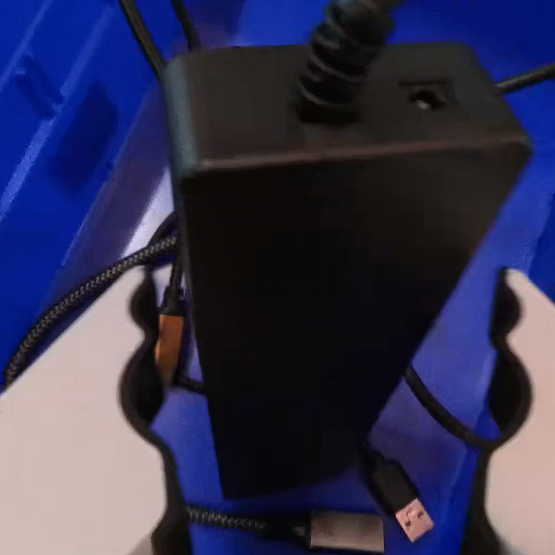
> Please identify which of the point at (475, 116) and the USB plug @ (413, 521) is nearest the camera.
The point at (475, 116).
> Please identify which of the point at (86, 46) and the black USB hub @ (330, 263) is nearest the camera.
The black USB hub @ (330, 263).
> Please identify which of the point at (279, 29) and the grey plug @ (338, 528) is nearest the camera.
The grey plug @ (338, 528).
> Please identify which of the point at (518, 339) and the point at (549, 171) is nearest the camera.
The point at (518, 339).
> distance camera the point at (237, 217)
Approx. 91 mm.
